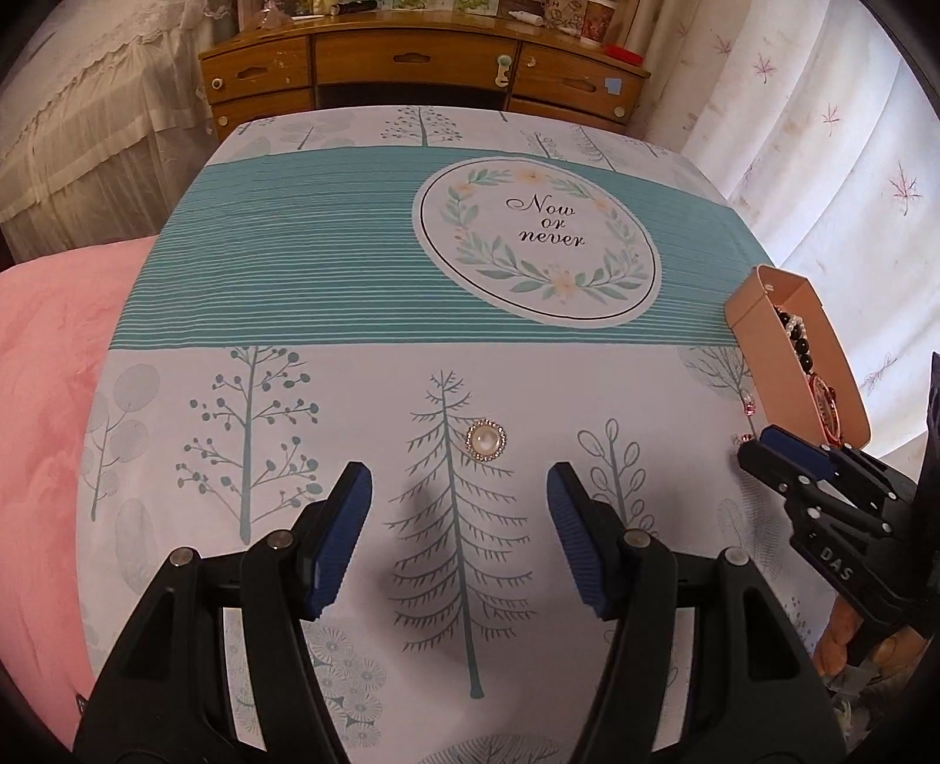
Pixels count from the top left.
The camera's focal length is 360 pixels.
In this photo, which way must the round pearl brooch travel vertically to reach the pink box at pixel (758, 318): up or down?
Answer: up
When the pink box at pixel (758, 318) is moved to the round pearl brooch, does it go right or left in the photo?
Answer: left
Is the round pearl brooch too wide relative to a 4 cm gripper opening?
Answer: No
